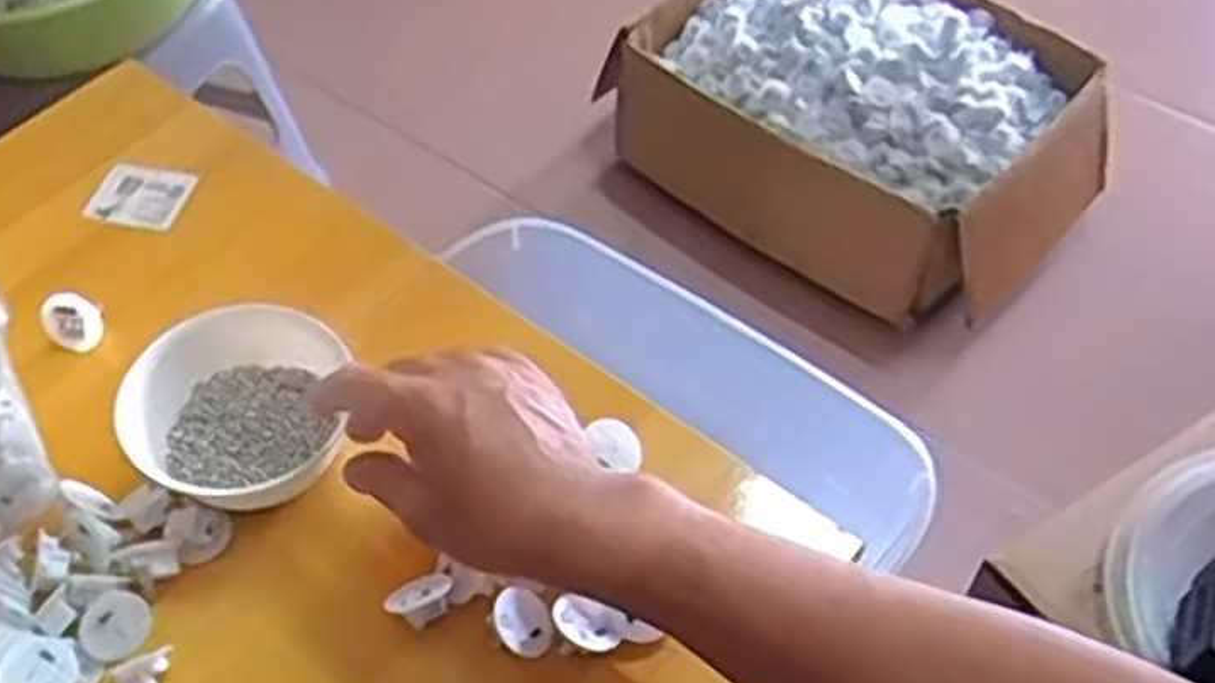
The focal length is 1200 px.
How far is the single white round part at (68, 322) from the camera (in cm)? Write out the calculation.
Edge pixels: (41, 322), (105, 322)
Actual size: about 3.7 cm
Size in pixels = 105 - 41 = 64 px
Depth = focal length * actual size / size in pixels = 1200 * 3.7 / 64 = 69.4 cm
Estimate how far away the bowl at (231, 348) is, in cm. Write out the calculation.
Edge pixels: (112, 418), (343, 420)
Actual size: about 11.8 cm
Size in pixels = sqrt((343 - 112)^2 + (420 - 418)^2) = 231 px
Depth = focal length * actual size / size in pixels = 1200 * 11.8 / 231 = 61.3 cm
